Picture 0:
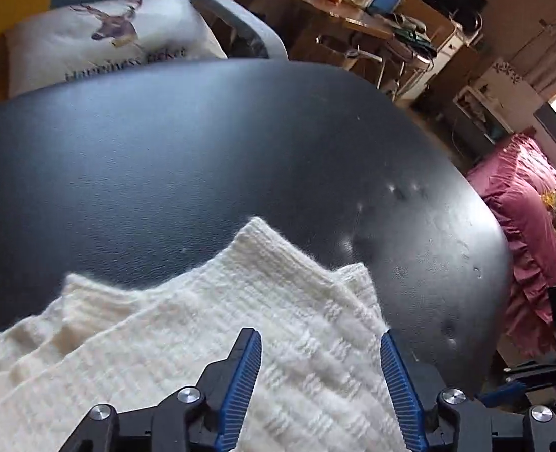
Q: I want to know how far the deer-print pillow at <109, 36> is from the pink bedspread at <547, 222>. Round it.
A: 122 cm.
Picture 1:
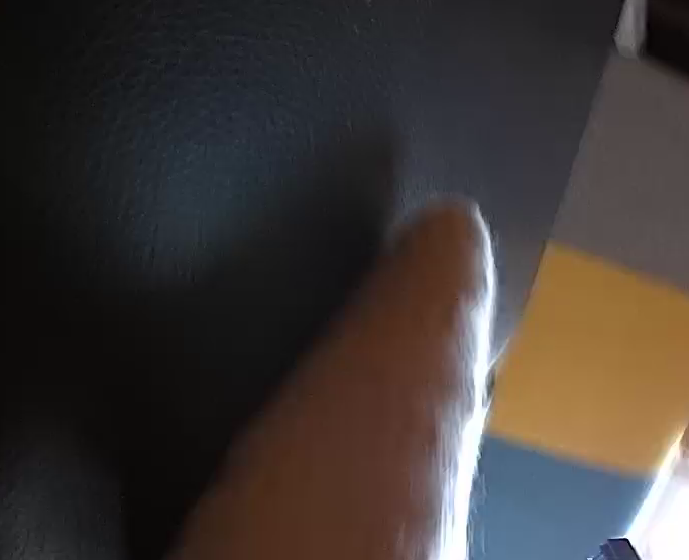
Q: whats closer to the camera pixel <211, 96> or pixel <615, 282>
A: Pixel <211, 96>.
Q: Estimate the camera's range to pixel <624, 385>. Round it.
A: 110 cm.
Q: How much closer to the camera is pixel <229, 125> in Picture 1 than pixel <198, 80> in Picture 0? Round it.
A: 26 cm.
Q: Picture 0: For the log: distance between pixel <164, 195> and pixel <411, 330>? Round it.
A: 26 cm.
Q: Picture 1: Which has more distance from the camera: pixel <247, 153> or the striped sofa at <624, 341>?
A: The striped sofa at <624, 341>.
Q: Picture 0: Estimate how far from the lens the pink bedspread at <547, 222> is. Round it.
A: 66 cm.
